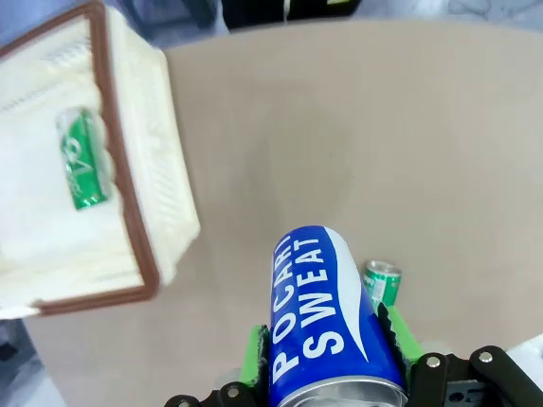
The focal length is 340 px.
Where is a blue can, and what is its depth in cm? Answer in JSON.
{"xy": [335, 380], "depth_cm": 9.5}
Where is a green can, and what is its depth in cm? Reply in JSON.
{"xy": [79, 130], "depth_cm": 35.5}
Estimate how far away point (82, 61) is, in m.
0.306
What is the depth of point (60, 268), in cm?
39.1
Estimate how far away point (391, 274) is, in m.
0.458
